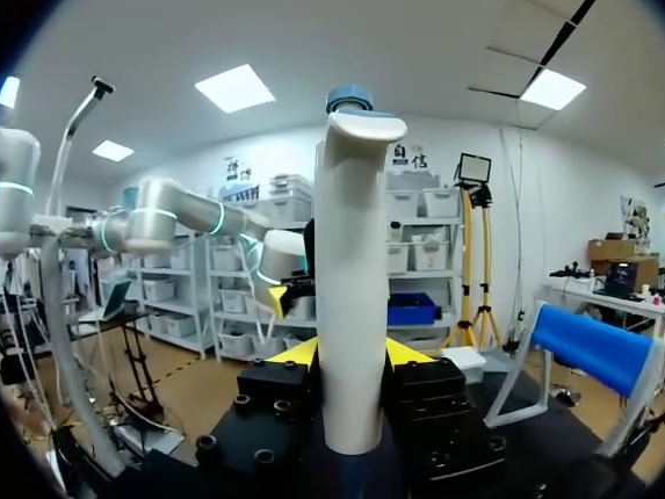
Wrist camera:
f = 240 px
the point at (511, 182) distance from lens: 210.7 cm
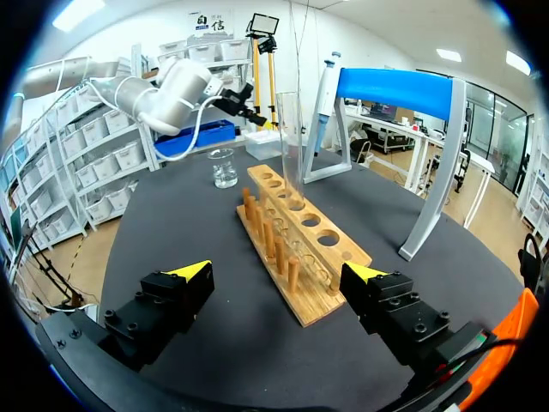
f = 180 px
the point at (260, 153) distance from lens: 55.9 cm
